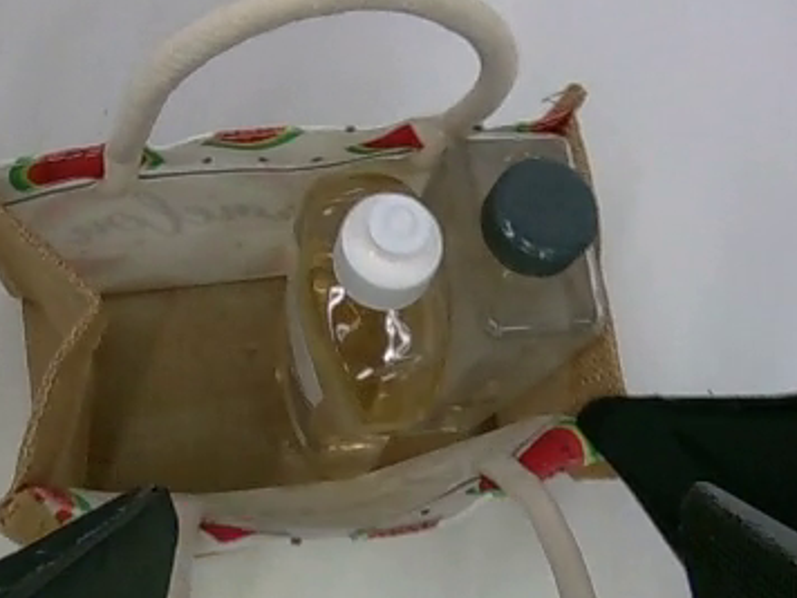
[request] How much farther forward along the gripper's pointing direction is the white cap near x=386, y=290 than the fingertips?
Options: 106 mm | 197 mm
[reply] 106 mm
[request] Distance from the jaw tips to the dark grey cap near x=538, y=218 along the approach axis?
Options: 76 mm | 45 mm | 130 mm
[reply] 130 mm
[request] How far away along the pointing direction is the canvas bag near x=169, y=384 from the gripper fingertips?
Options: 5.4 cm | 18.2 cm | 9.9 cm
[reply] 18.2 cm
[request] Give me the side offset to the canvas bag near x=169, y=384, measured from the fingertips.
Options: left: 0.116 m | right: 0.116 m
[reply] left: 0.116 m
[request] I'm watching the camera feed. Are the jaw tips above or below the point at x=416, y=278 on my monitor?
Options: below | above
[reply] below
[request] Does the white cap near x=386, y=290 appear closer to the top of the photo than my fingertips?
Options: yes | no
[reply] yes
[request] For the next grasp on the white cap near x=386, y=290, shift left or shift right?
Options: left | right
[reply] left
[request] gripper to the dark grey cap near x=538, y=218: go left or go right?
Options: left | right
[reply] right
